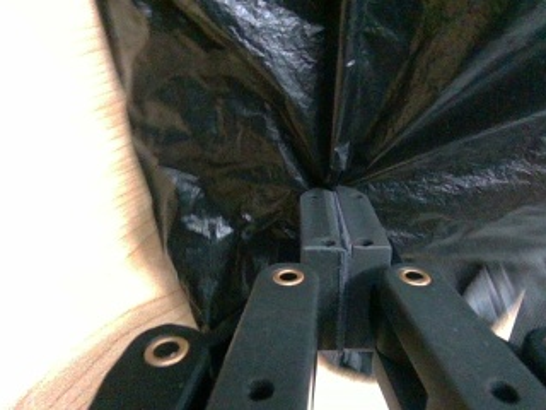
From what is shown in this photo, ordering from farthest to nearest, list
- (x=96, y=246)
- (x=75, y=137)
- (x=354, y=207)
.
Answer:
(x=75, y=137), (x=96, y=246), (x=354, y=207)

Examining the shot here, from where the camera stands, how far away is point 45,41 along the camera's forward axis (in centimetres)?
17.0

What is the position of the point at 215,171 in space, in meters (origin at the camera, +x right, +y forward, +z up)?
(-0.019, 0.123, 0.011)

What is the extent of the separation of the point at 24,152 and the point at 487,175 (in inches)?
6.28

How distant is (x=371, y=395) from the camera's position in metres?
0.13

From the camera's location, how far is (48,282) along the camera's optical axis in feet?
0.39

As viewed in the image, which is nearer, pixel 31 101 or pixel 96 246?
pixel 96 246

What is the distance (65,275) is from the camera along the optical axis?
12.1 centimetres

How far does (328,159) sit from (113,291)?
0.08 meters

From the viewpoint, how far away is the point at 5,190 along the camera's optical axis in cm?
12.8

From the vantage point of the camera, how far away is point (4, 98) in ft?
0.48

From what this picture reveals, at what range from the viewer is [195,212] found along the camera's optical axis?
11.5 cm

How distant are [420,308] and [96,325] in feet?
0.32

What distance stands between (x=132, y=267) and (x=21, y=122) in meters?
0.07

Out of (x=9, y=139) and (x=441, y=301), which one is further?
(x=9, y=139)

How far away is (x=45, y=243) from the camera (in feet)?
0.41

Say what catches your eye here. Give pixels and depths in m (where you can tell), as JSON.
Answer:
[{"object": "bag", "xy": [447, 111], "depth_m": 0.108}, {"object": "black film", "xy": [335, 181]}]

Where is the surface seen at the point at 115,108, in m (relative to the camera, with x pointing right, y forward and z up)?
(-0.068, 0.164, 0.042)
